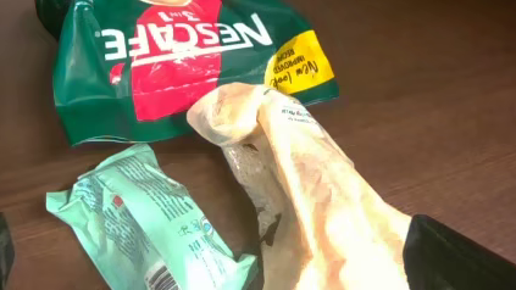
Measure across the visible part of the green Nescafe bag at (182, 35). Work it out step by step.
Actual span ≈ 18.3 cm
Endpoints: (56, 61), (298, 12)
Span in the image = √((298 - 56)² + (61 - 12)²) = 247 px
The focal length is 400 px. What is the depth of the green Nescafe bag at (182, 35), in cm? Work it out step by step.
Depth = focal length · actual span / span in the image = 400 · 18.3 / 247 = 29.6 cm
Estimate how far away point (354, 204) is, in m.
0.212
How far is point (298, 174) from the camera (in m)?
0.224
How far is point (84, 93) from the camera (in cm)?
25.7
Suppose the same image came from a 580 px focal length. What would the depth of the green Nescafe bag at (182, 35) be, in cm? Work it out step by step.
Depth = focal length · actual span / span in the image = 580 · 18.3 / 247 = 43.0 cm
